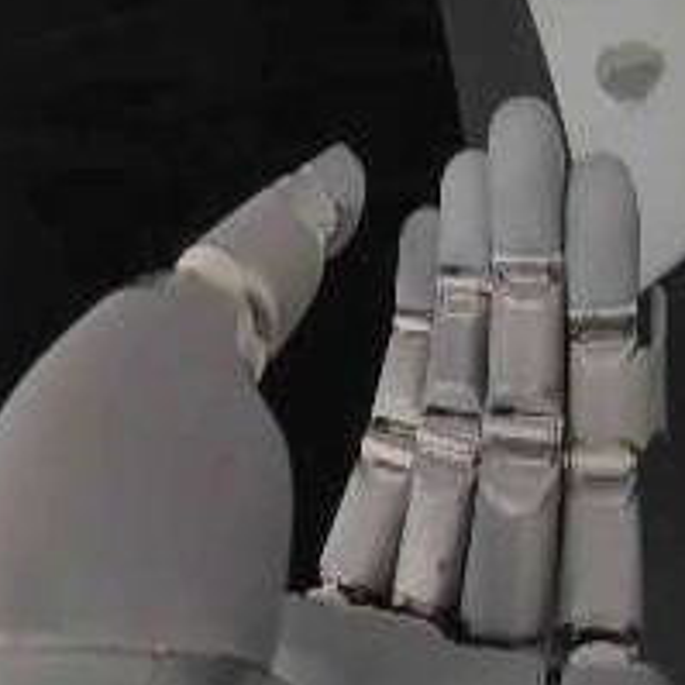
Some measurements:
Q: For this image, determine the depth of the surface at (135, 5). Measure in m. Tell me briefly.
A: The depth of the surface at (135, 5) is 1.026 m.
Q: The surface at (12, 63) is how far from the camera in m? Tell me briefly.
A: The range from the camera to the surface at (12, 63) is 0.976 m.
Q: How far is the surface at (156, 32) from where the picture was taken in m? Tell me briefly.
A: The depth of the surface at (156, 32) is 0.984 m.
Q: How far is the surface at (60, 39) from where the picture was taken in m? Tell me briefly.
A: In camera coordinates, the surface at (60, 39) has a depth of 0.996 m.
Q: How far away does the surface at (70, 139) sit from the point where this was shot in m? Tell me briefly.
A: From where the picture was taken, the surface at (70, 139) is about 0.875 m away.
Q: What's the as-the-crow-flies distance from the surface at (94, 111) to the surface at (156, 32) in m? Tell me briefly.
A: The 3D distance between the surface at (94, 111) and the surface at (156, 32) comes to 0.234 m.
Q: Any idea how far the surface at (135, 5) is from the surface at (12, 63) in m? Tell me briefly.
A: A string stretched from the surface at (135, 5) to the surface at (12, 63) would measure 0.370 m.
